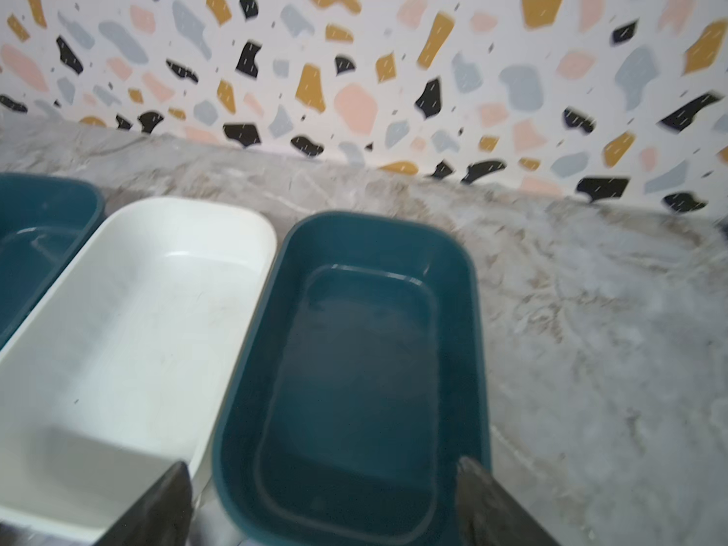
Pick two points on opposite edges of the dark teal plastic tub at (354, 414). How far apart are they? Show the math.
Physical span ≈ 16.2 cm
Opposite edges: (238, 363), (487, 421)
Apparent span = sqrt((487 - 238)^2 + (421 - 363)^2) = 256 px
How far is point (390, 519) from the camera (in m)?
0.226
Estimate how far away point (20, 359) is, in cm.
23.2
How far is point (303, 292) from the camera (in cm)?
32.0
